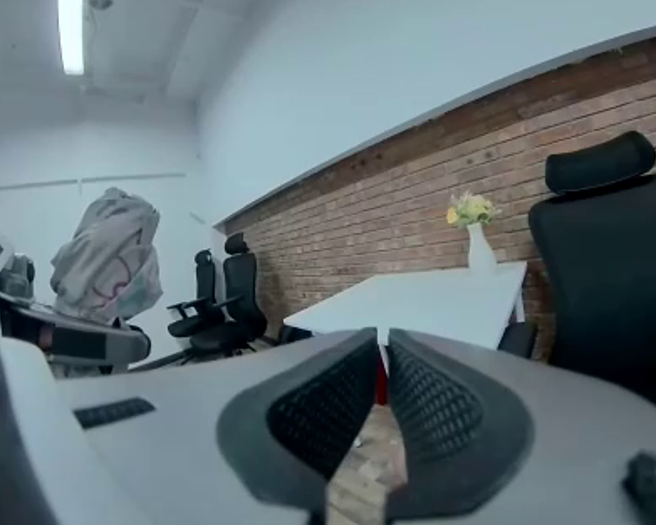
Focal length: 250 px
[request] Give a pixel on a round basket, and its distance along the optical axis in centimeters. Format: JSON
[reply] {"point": null, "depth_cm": null}
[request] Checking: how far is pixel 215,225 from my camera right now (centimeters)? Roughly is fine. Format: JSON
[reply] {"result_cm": 319}
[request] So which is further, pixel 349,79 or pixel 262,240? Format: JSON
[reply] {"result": "pixel 262,240"}
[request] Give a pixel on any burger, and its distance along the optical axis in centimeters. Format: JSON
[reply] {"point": null, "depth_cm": null}
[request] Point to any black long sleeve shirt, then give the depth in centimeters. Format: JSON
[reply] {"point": null, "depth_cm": null}
